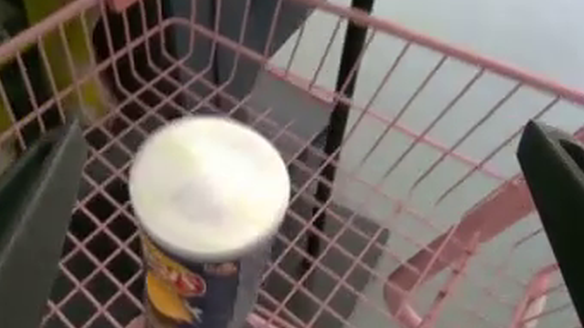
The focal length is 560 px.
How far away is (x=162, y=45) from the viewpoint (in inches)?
21.23

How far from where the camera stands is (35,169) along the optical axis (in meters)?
0.103

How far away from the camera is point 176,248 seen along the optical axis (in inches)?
9.43

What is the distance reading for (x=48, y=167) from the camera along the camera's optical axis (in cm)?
10.2

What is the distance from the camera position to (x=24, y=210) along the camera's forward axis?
0.091 m

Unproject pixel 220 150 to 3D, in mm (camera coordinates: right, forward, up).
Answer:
(-35, 266, 7)

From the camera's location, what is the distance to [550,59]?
64.29 inches

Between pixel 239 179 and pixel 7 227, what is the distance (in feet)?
0.566

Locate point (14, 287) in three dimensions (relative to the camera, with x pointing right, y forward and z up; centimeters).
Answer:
(-4.3, 8.4, -1.9)

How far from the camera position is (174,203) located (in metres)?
0.248

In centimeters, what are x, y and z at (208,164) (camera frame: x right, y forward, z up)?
(-3.9, 26.1, 0.0)

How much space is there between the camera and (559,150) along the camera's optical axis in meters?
0.110

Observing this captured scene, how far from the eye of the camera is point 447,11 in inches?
68.32
